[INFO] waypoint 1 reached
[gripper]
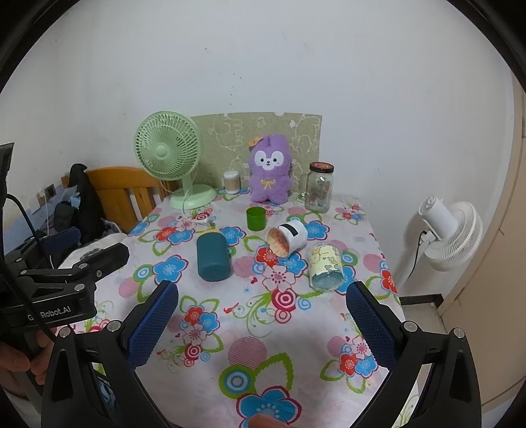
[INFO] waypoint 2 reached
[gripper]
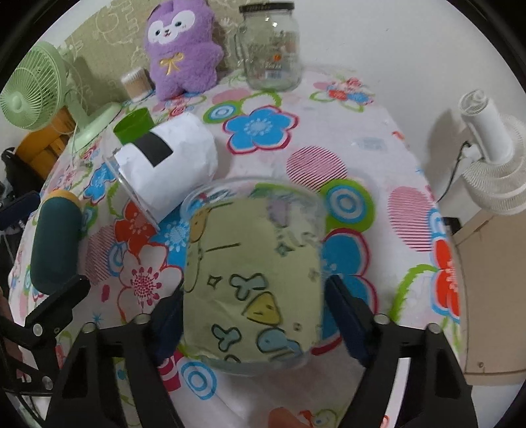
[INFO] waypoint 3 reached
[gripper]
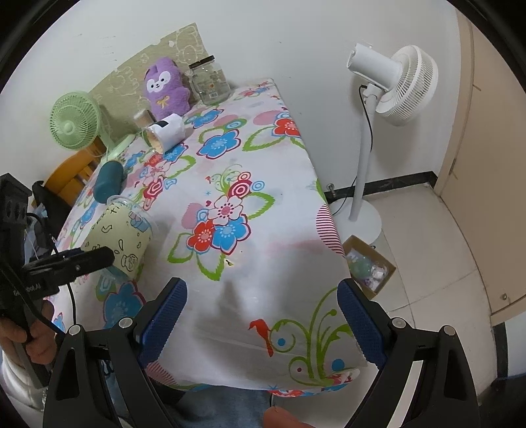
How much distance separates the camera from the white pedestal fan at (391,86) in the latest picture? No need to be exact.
38 centimeters
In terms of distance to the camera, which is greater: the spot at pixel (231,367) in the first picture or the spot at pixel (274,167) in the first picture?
the spot at pixel (274,167) in the first picture
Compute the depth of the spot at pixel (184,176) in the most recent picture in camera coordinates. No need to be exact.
28 centimeters
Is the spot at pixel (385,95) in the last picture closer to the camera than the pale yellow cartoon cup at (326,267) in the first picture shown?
no
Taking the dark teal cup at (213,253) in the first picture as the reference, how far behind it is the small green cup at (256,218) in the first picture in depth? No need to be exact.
12 centimeters
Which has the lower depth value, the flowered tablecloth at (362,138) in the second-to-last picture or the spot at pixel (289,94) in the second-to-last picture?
the flowered tablecloth at (362,138) in the second-to-last picture
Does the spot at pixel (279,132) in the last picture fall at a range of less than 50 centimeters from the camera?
yes
